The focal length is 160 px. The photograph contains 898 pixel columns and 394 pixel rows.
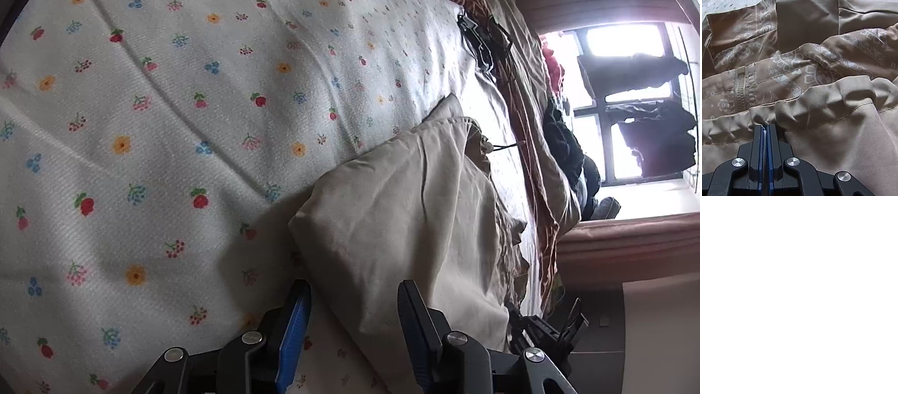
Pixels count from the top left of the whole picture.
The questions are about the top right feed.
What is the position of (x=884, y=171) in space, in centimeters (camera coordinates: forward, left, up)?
(7.7, -5.0, -4.1)

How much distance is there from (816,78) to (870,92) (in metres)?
0.042

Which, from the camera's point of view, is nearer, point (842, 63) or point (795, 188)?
point (795, 188)

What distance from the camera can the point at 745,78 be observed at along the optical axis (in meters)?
0.135

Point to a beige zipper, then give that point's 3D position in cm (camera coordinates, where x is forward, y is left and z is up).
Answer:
[741, 93], at (12.9, 4.8, 0.3)

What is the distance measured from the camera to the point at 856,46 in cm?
11.6

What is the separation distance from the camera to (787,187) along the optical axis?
0.215 ft

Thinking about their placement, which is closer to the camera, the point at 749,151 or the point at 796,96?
the point at 749,151

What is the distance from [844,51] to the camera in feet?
0.387

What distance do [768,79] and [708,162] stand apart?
0.282 feet

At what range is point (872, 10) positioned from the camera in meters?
0.125

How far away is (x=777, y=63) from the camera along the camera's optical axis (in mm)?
135

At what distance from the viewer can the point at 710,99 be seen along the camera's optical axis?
0.137 metres

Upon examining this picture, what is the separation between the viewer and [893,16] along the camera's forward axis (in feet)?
0.381

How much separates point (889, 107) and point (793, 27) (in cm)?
10.4

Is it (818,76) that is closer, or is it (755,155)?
(755,155)

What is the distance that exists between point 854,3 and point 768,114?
12.8 cm

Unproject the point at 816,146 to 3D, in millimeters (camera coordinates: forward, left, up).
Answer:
(102, -11, -31)
